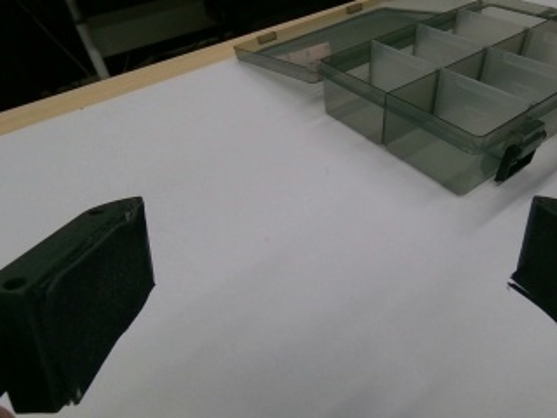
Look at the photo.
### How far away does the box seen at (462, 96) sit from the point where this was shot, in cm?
I'd say 22.8 cm.

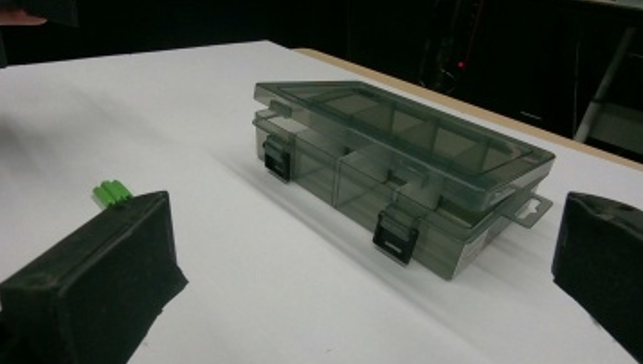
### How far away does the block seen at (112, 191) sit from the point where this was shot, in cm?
I'd say 27.4 cm.

